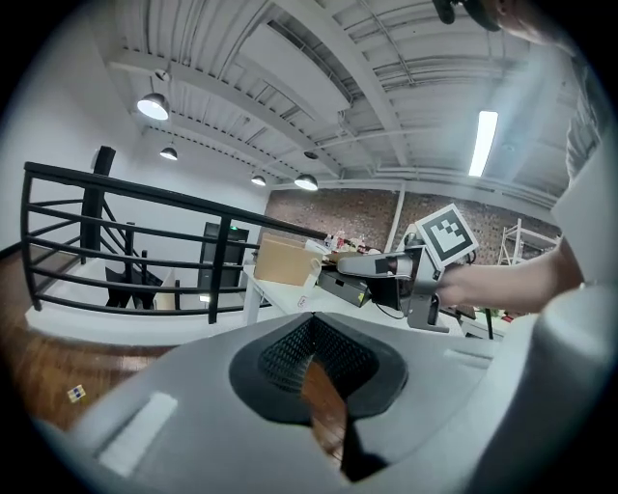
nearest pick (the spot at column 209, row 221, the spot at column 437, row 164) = spot at column 437, row 164
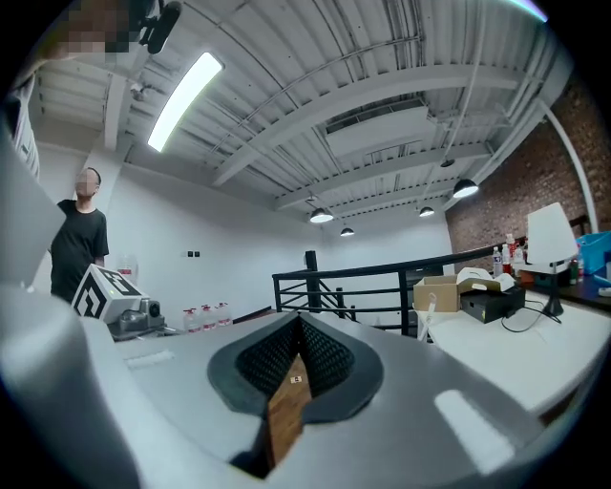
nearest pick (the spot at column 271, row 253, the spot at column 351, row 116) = spot at column 351, row 116
